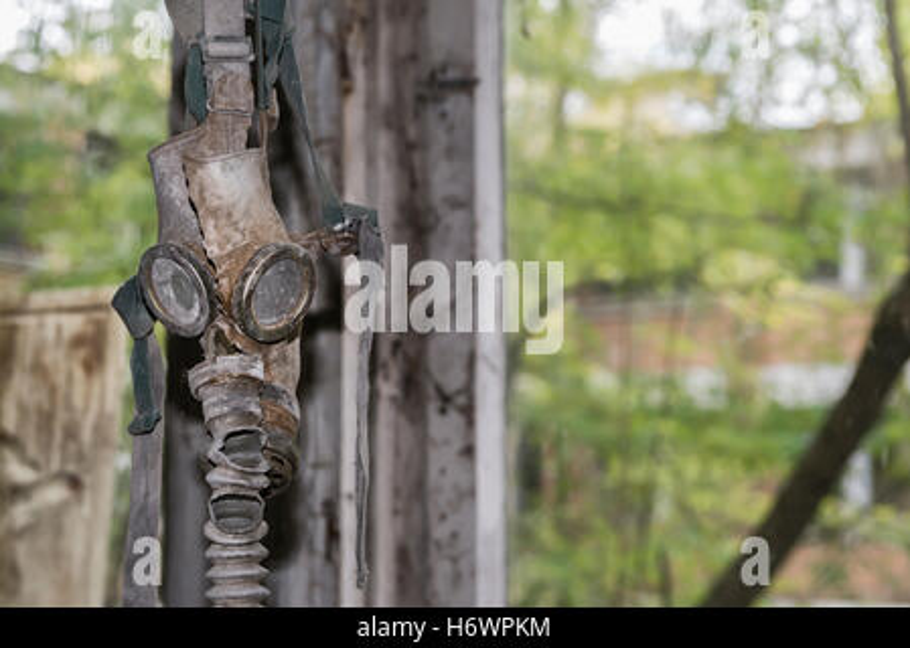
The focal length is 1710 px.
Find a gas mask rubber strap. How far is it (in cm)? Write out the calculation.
Pixel: (363, 391)
Edges: (359, 586), (371, 213)
Size in pixels = sqrt((371 - 359)**2 + (586 - 213)**2) = 373 px
Real size ~ 28.3 cm
Depth = focal length * real size / size in pixels = 1710 * 28.3 / 373 = 129.7 cm
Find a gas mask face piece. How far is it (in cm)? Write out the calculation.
Pixel: (252, 294)
Edges: (142, 288), (313, 294)
Size in pixels = sqrt((313 - 142)**2 + (294 - 288)**2) = 171 px
Real size ~ 11.8 cm
Depth = focal length * real size / size in pixels = 1710 * 11.8 / 171 = 118.0 cm
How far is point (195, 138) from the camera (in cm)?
123.8
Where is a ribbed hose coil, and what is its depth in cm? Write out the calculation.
Pixel: (234, 478)
Edges: (230, 357), (240, 606)
Size in pixels = sqrt((240 - 230)**2 + (606 - 357)**2) = 249 px
Real size ~ 17.0 cm
Depth = focal length * real size / size in pixels = 1710 * 17.0 / 249 = 116.7 cm
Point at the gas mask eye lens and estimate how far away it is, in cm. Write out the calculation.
Pixel: (274, 292)
Edges: (256, 339), (292, 246)
Size in pixels = sqrt((292 - 256)**2 + (339 - 246)**2) = 100 px
Real size ~ 7.0 cm
Depth = focal length * real size / size in pixels = 1710 * 7.0 / 100 = 119.7 cm
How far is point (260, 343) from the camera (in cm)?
120.1
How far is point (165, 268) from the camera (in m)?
1.185
